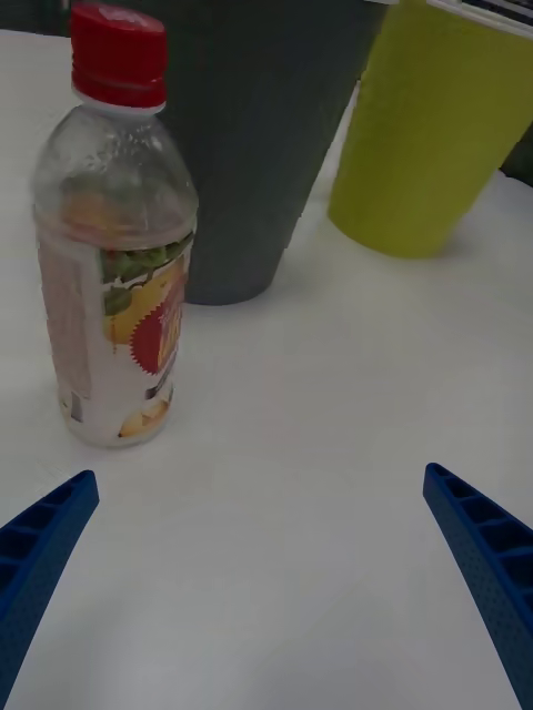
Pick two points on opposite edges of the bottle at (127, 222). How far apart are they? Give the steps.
Real size ≈ 6.6 cm
Edge pixels: (36, 233), (197, 214)
Size in the image = √((197 − 36)² + (233 − 214)²) = 162 px
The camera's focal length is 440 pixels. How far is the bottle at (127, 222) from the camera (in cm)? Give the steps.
Depth = focal length × real size / size in the image = 440 × 6.6 / 162 = 17.9 cm
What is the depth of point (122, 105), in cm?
14.9
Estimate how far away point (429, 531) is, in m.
0.270
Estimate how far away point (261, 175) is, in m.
0.288
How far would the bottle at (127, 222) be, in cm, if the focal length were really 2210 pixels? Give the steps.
Depth = focal length × real size / size in the image = 2210 × 6.6 / 162 = 90.0 cm
